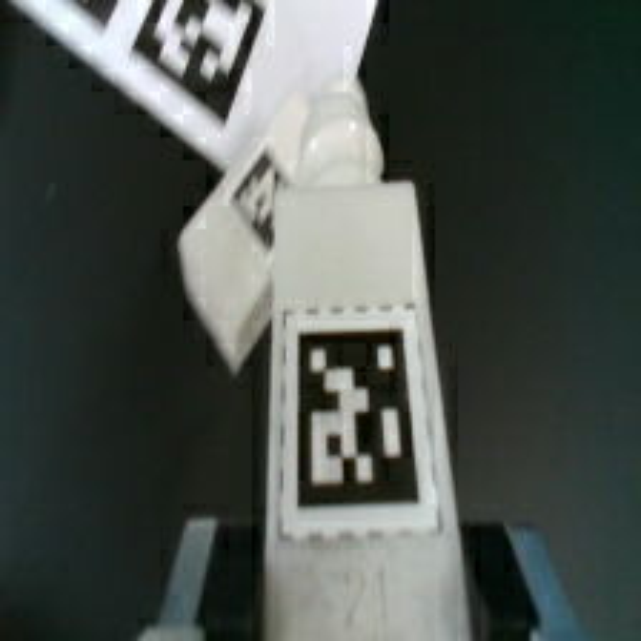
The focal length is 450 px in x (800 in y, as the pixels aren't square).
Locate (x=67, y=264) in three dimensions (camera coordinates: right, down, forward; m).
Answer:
(-0.105, -0.012, 0.186)

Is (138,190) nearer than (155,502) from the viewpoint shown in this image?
No

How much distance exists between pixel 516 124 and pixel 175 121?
0.178 m

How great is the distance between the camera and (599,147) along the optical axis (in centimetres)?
25.7

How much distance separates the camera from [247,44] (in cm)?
22.5

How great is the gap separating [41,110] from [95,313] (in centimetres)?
5.9

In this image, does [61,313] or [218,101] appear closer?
[61,313]

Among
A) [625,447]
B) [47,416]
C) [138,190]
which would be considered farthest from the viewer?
[625,447]

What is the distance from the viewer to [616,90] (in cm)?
26.9

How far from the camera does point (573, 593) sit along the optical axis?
201 mm

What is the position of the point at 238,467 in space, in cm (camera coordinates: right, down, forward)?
(-3.5, 3.5, 18.3)

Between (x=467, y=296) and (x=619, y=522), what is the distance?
0.092 meters

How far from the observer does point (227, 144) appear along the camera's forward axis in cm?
21.1

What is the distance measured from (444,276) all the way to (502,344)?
3.3 cm

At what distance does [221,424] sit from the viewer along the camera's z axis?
0.608 feet

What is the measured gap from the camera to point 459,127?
9.46 inches

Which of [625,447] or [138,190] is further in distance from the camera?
[625,447]

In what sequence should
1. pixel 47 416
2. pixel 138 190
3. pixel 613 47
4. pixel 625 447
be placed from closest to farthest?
pixel 47 416 < pixel 138 190 < pixel 625 447 < pixel 613 47

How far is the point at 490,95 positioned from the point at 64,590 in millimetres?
238

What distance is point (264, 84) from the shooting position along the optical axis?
0.729 ft

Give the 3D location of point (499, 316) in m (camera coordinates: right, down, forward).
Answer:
(0.085, 0.000, 0.222)

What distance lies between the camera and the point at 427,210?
226 mm

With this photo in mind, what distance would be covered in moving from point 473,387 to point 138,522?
0.147 m
